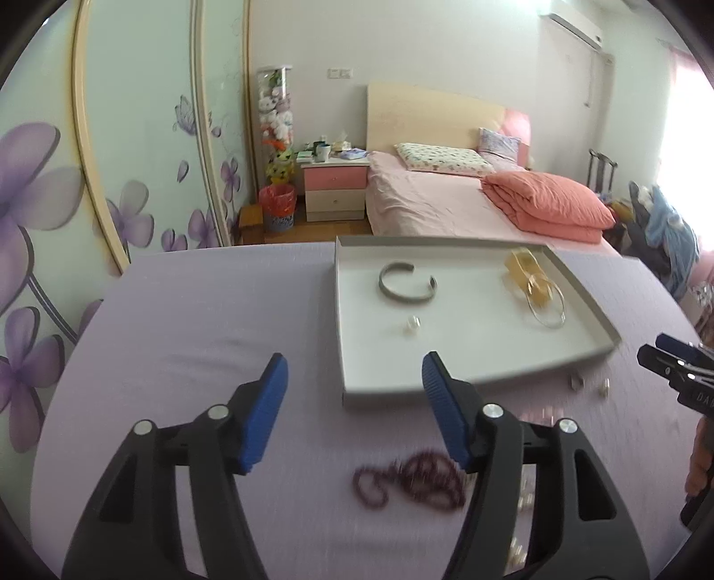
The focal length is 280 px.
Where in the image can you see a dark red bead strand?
(411, 484)

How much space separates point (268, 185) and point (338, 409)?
196.1 centimetres

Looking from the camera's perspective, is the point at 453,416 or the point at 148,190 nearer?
the point at 453,416

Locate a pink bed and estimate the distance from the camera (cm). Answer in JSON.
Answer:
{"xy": [437, 201], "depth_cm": 129.9}

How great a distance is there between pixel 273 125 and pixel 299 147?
0.347 metres

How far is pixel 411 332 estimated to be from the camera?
0.264 m

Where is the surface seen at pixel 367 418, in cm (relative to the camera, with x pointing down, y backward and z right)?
(9.9, -19.7, 0.9)

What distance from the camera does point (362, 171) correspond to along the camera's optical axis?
1765mm

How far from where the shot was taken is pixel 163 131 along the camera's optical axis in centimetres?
72.2

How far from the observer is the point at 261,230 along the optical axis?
1.561m

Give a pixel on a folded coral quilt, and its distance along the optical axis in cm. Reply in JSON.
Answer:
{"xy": [549, 205], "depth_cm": 101.3}

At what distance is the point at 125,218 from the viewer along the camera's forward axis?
1.946 feet

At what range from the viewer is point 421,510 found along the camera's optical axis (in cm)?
13.9

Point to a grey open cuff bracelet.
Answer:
[406,286]

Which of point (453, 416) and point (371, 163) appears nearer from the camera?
point (453, 416)

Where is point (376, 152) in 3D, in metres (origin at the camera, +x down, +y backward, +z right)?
(-1.051, -1.895, 0.160)

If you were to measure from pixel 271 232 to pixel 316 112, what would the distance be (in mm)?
991

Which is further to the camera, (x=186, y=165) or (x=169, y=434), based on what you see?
(x=186, y=165)

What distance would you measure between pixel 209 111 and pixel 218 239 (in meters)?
0.726

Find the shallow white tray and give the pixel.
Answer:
(470, 375)

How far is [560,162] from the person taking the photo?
2073mm

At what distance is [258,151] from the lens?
181.7 cm

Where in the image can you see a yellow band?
(527, 272)
